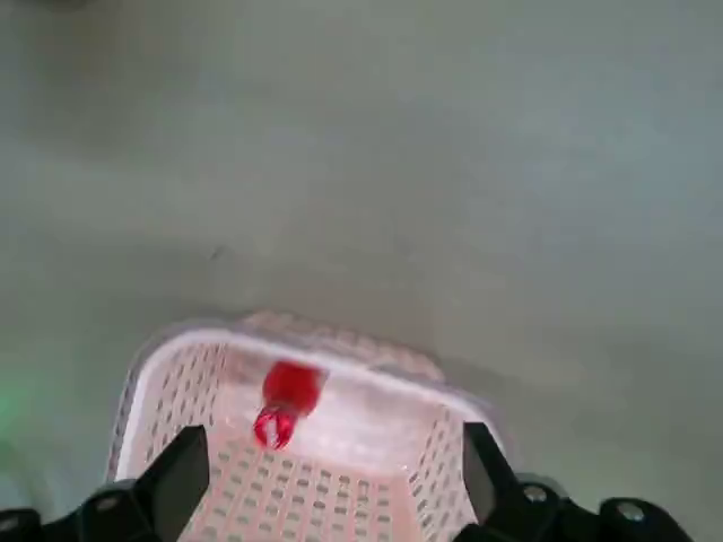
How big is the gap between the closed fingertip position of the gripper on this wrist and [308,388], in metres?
0.273

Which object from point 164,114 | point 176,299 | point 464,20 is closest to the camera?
point 464,20

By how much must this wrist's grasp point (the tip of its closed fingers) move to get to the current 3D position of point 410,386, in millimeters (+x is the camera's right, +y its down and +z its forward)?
(44, 30, 169)

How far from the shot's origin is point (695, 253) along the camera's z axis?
455 mm

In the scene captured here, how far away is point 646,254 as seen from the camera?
457 millimetres

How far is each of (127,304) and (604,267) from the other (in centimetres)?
52.7

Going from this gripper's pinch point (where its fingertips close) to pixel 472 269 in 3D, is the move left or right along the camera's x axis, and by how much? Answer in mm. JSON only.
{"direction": "right", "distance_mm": 126}

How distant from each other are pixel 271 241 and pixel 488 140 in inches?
9.78

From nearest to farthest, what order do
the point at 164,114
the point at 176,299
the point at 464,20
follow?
the point at 464,20
the point at 164,114
the point at 176,299

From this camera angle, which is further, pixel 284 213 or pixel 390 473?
pixel 390 473

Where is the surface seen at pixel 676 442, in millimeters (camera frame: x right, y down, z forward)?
(358, 194, 496)

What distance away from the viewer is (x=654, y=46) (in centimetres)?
42.0

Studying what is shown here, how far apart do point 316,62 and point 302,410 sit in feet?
1.106

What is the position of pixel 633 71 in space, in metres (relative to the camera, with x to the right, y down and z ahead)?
(0.265, -0.197, 0.425)

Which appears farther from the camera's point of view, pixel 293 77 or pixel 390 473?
pixel 390 473

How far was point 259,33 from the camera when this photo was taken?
17.02 inches

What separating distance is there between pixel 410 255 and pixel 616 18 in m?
0.301

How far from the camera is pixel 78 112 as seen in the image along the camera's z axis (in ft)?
1.490

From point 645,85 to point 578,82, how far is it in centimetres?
6.5

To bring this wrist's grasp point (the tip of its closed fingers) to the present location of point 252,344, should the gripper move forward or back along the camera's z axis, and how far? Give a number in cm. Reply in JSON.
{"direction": "forward", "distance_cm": 16.4}

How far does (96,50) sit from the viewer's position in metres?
0.442

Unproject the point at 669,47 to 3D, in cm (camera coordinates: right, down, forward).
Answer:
(29.6, -21.8, 42.0)

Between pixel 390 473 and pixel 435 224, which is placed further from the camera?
pixel 390 473

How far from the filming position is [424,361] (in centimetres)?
47.6

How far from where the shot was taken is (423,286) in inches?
18.66

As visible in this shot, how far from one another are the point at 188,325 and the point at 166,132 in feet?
0.794

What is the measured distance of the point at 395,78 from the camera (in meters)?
0.435
